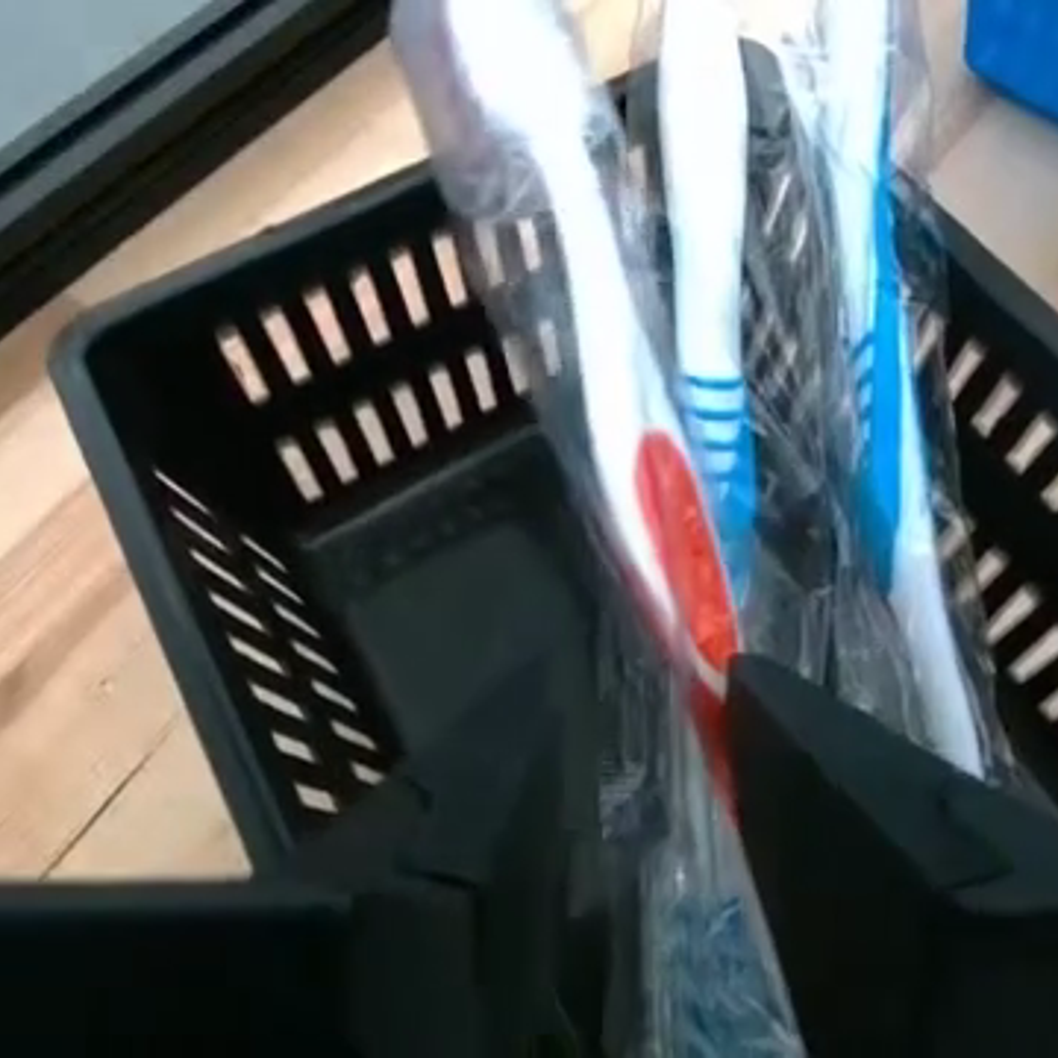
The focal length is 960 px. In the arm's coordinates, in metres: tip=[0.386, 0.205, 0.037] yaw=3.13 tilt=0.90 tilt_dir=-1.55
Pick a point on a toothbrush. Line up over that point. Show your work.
Toothbrush: at (703, 60)
Going straight down, the gripper lands at: (651, 704)
Error right in the image ~ 0.010 m
Error up in the image ~ 0.081 m
Image right, in the arm's axes = (cos(yaw), sin(yaw)) = (cos(3.13), sin(3.13)) = (-1.000, 0.012)
Image up, in the arm's axes = (-sin(yaw), cos(yaw)) = (-0.012, -1.000)
Move = error right * image right + error up * image up = 0.010 * (-1.000, 0.012) + 0.081 * (-0.012, -1.000) = (-0.011, -0.081) m
New position = tip + move = (0.386, 0.205) + (-0.011, -0.081) = (0.375, 0.124) m
Distance to move = sqrt((-0.011)**2 + (-0.081)**2) = 0.082 m
Lined up before moving (within 0.02 m)? 0.082 >= 0.02, so no
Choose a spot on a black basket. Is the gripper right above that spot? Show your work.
Black basket: at (315, 454)
Going straight down, the gripper lands at: (651, 704)
Error right in the image ~ -0.052 m
Error up in the image ~ 0.052 m
Image right, in the arm's axes = (cos(yaw), sin(yaw)) = (cos(3.13), sin(3.13)) = (-1.000, 0.012)
Image up, in the arm's axes = (-sin(yaw), cos(yaw)) = (-0.012, -1.000)
Move = error right * image right + error up * image up = -0.052 * (-1.000, 0.012) + 0.052 * (-0.012, -1.000) = (0.051, -0.053) m
New position = tip + move = (0.386, 0.205) + (0.051, -0.053) = (0.437, 0.152) m
Distance to move = sqrt(0.051**2 + (-0.053)**2) = 0.074 m
Lined up (within 0.02 m)? 0.074 >= 0.02, so no
